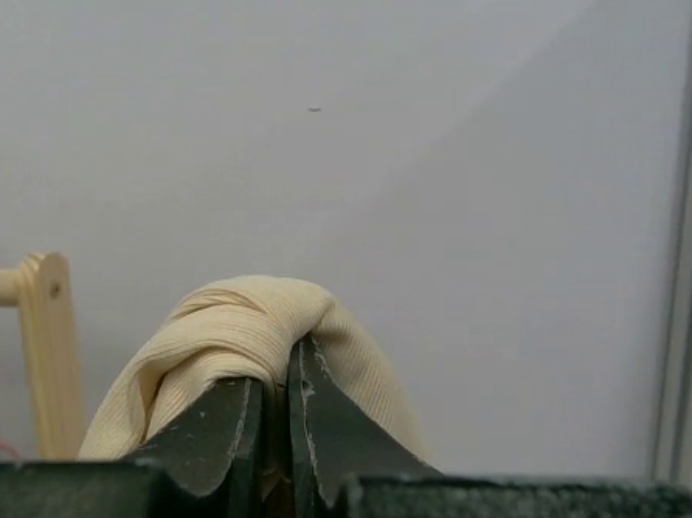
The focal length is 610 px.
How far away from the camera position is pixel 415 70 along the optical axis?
62.0cm

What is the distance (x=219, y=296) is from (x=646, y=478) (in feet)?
2.389

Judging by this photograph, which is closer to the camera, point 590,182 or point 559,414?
point 590,182

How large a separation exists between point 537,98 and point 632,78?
91mm

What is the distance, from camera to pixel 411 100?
2.056 ft

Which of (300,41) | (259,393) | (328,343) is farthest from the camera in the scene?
(300,41)

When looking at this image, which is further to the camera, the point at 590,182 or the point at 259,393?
the point at 590,182

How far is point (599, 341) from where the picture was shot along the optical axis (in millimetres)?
679

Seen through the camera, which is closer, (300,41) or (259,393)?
(259,393)

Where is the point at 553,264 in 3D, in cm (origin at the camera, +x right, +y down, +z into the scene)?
(21.8, 0.6, 66.4)

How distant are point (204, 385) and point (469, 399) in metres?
0.625

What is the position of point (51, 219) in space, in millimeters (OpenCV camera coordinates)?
(-331, -45, 658)

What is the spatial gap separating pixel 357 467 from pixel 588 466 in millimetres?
717

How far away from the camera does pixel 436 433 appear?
70.5 cm

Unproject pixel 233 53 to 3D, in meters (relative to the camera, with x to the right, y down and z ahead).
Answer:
(-0.116, -0.211, 0.618)

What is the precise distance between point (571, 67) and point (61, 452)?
1.900 ft

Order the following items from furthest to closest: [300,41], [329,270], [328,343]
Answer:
[329,270] > [300,41] > [328,343]

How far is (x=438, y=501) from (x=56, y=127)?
70.1 cm

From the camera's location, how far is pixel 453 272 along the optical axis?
665 millimetres

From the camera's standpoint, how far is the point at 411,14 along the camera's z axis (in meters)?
0.608

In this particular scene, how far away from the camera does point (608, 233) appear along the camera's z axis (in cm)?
65.6

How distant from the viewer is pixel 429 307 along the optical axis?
67.4 cm

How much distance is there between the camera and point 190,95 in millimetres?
627
